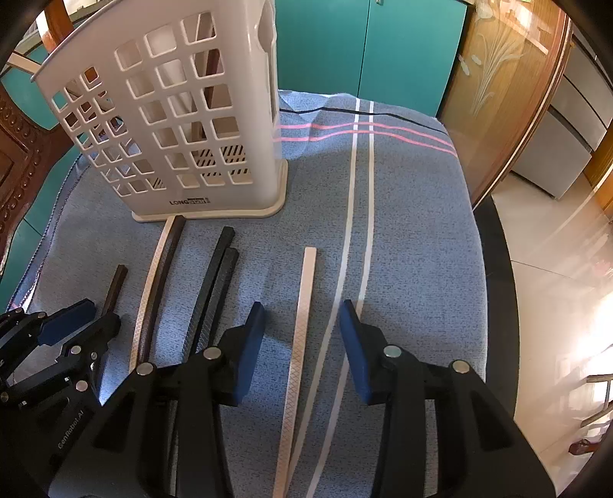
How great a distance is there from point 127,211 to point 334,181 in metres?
0.18

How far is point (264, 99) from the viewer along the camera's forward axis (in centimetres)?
9.4

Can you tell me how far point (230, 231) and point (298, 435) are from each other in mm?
126

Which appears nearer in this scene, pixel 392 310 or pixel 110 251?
pixel 392 310

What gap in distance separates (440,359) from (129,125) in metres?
0.20

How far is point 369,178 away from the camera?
0.16 metres

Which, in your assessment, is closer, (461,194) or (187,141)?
(187,141)

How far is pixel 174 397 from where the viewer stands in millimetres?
60

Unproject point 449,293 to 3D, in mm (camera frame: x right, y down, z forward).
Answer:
(85, 25, 116)

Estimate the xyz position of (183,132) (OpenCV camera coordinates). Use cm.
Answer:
(-6.0, -5.9, 9.7)

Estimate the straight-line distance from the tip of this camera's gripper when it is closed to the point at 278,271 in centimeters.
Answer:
2.9

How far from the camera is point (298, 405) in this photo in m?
0.10

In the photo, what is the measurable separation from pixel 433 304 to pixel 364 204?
0.248ft

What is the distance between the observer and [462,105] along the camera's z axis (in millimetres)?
675

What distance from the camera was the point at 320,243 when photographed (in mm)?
142

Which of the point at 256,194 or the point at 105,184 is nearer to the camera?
the point at 256,194

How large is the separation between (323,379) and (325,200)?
0.360ft

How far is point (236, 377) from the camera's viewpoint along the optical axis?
0.225 ft

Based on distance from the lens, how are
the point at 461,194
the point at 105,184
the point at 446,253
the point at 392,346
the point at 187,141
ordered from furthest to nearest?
the point at 105,184
the point at 461,194
the point at 446,253
the point at 187,141
the point at 392,346

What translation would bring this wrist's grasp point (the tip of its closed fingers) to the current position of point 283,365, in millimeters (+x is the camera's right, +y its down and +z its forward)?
(-11, 23, -18)

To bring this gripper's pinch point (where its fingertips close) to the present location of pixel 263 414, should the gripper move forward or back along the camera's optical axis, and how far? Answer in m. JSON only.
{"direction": "back", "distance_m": 0.031}

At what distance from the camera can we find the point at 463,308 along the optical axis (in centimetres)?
11.0

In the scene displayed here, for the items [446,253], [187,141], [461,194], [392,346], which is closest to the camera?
[392,346]

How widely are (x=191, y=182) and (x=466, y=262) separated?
7.03 inches

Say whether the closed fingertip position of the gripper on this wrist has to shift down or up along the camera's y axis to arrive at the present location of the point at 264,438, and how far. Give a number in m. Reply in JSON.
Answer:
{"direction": "down", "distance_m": 0.060}

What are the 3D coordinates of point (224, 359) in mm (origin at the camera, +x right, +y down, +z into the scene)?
(-28, 39, 75)

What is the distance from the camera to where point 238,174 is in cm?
13.2
